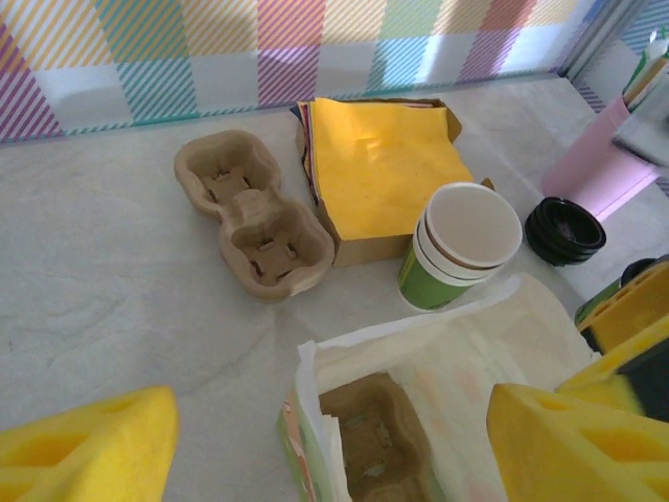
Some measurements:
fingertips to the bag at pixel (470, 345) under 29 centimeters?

Yes

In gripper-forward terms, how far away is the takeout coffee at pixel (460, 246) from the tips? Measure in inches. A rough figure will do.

Approximately 10 inches.

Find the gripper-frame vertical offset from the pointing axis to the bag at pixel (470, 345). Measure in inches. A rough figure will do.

4 inches down.

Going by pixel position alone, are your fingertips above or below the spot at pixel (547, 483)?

Above.

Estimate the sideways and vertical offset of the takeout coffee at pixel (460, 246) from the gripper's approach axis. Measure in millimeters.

112 millimeters right; 76 millimeters down.

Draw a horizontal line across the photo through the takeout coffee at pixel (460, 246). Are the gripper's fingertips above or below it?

Below.

